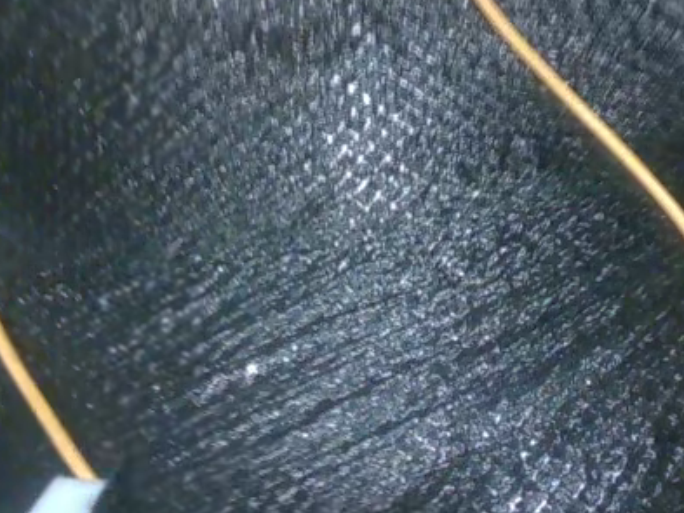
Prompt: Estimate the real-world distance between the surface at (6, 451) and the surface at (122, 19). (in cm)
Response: 20.5

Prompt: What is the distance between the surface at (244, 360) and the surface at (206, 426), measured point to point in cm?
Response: 3.2

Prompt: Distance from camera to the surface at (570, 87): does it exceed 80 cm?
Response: no

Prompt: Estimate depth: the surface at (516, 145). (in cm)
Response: 48.7

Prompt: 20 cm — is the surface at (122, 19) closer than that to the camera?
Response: no

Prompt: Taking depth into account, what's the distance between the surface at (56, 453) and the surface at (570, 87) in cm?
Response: 28.0

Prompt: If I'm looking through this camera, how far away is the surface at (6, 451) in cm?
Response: 45.9

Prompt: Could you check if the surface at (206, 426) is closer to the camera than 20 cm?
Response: no

